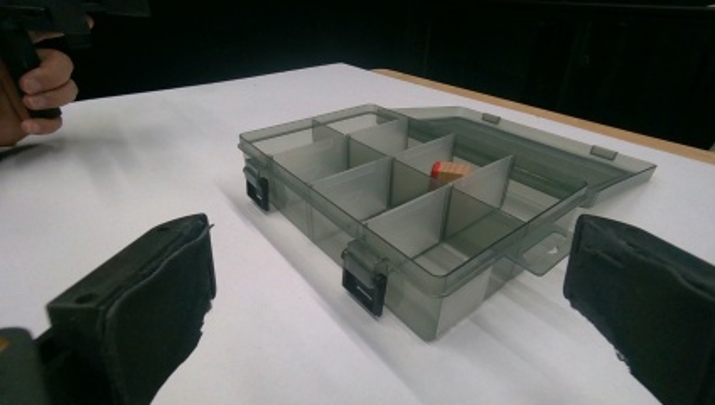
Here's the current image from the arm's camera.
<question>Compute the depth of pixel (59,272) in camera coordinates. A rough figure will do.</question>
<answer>8 in</answer>
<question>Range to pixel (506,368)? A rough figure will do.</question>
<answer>6 in</answer>
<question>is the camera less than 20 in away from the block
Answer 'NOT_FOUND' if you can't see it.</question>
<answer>yes</answer>
